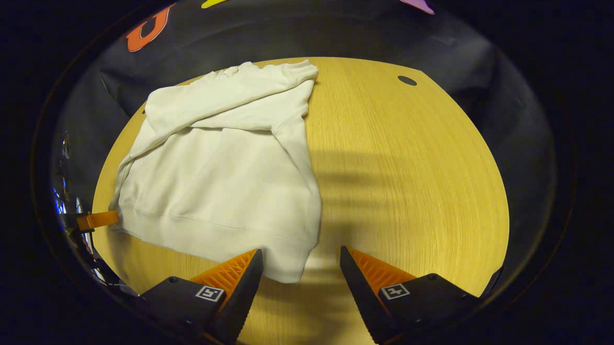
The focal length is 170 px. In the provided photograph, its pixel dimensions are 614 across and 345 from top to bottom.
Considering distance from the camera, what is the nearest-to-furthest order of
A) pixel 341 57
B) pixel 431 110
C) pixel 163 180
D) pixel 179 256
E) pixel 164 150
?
pixel 179 256 → pixel 163 180 → pixel 164 150 → pixel 431 110 → pixel 341 57

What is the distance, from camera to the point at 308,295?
0.124 m

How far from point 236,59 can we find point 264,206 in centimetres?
56.0

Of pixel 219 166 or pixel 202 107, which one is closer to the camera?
pixel 219 166

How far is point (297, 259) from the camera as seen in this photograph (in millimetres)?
144

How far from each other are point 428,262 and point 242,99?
39.0 centimetres

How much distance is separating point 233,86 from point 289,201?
0.316 metres

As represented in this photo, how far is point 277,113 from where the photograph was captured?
9.31 inches

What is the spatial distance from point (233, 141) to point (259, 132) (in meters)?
0.040

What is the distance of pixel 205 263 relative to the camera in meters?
0.138

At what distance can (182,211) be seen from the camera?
0.160m

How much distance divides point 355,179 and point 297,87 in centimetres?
21.9

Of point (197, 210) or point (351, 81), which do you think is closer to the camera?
point (197, 210)

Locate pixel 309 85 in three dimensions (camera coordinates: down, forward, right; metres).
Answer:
(-0.183, 0.274, 0.005)

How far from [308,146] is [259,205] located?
0.105 m

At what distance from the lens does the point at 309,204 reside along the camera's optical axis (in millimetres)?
173

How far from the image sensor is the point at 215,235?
0.152 meters

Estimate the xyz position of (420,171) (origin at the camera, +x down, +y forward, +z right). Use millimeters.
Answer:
(-3, 189, 153)

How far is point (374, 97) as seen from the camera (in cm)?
27.6

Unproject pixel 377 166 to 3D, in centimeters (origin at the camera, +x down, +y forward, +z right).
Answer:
(-0.9, 19.6, 8.8)

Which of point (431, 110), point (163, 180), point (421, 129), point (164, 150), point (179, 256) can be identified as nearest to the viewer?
point (179, 256)

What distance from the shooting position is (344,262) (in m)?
0.125
